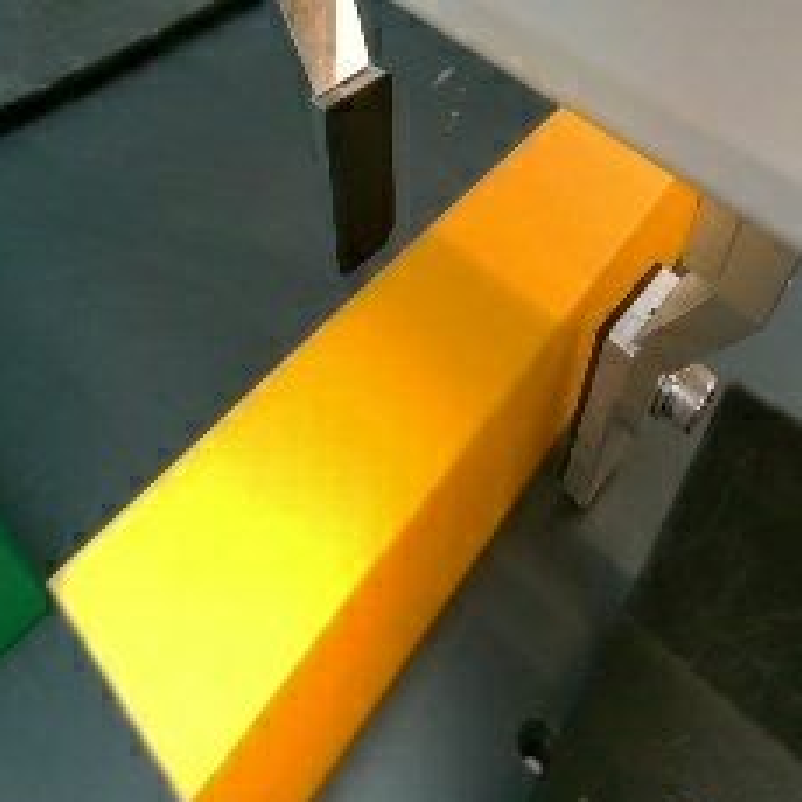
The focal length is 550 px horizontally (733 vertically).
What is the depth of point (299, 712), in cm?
8.2
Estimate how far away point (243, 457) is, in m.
0.093
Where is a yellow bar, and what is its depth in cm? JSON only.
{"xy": [257, 604], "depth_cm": 8.0}
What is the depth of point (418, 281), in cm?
11.5
